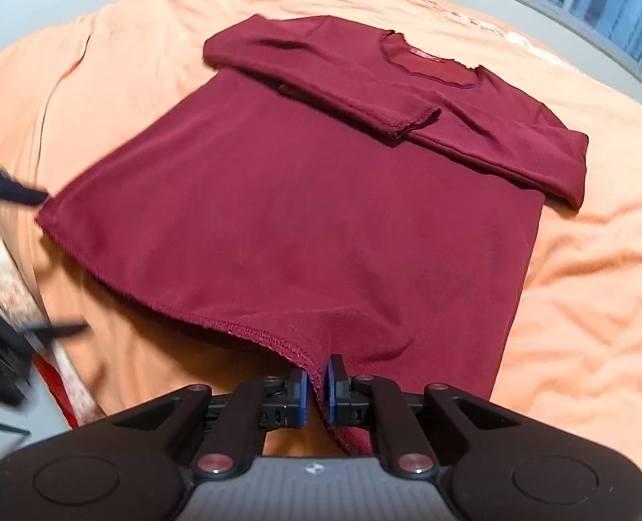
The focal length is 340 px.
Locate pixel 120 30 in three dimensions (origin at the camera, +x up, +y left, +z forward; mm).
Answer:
(433, 362, 440)

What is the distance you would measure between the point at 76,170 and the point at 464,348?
356 millimetres

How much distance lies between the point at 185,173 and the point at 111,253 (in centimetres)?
8.9

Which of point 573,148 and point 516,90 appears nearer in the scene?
point 573,148

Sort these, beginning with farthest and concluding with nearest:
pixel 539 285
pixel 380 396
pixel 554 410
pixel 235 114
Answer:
pixel 235 114, pixel 539 285, pixel 554 410, pixel 380 396

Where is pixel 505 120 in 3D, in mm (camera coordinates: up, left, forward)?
(167, -213, 334)

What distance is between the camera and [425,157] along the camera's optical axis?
29.1cm

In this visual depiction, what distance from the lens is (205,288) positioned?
207 mm

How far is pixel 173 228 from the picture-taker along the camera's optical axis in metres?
0.228

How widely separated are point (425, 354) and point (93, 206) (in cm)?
26.1

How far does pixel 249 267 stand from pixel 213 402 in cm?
14.3

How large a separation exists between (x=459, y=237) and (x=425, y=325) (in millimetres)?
80

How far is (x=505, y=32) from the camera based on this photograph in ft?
1.832

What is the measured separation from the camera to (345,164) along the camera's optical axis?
276 mm

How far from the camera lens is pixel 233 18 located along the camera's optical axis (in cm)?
46.3

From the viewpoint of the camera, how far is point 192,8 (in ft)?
1.616

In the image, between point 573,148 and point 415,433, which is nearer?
point 415,433

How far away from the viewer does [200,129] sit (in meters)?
0.287

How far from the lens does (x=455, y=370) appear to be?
0.624ft

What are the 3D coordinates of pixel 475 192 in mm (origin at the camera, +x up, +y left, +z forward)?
(61, -134, 273)

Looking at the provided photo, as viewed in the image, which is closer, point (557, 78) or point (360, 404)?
point (360, 404)

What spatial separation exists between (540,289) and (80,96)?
1.770 ft

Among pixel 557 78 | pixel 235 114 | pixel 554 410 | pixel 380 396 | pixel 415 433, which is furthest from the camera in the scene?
pixel 557 78
